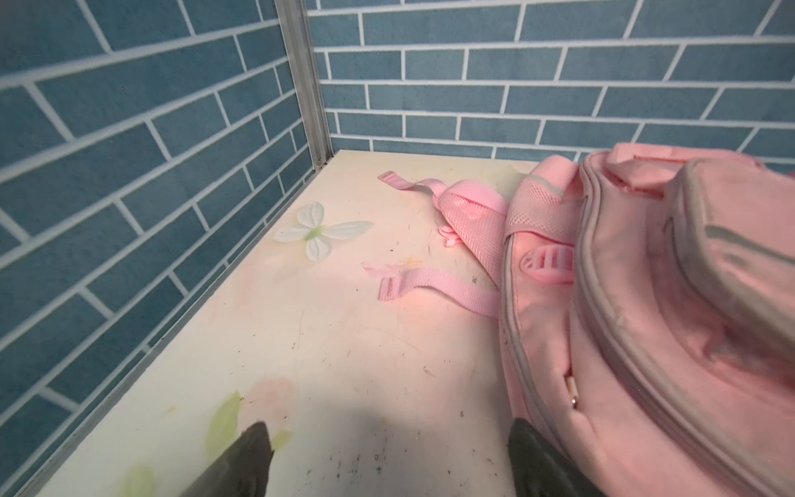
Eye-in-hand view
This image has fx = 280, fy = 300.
> For the fingertips to meet the bag at (639,257), what sideways, vertical and forward/back shift is required?
A. right: 15 cm / down: 2 cm / forward: 8 cm
B. right: 15 cm / up: 2 cm / forward: 8 cm
C. left: 15 cm / up: 2 cm / forward: 8 cm
D. left: 15 cm / down: 2 cm / forward: 8 cm
B. right: 15 cm / up: 2 cm / forward: 8 cm
